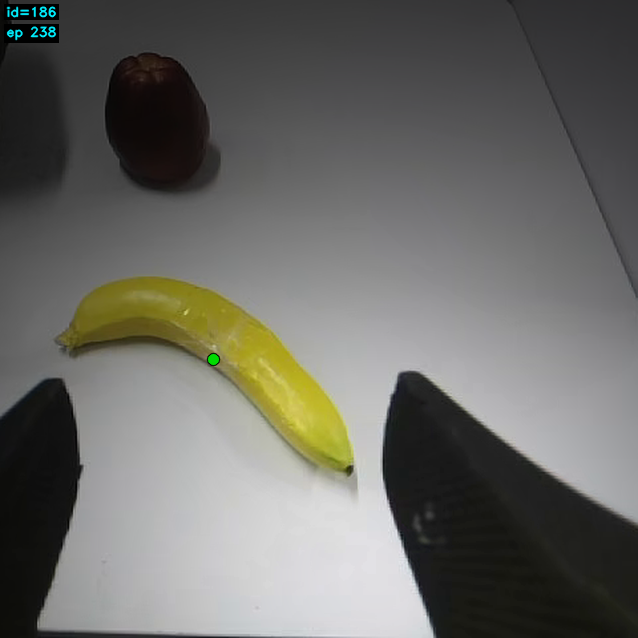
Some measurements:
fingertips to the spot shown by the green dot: 23.5 cm
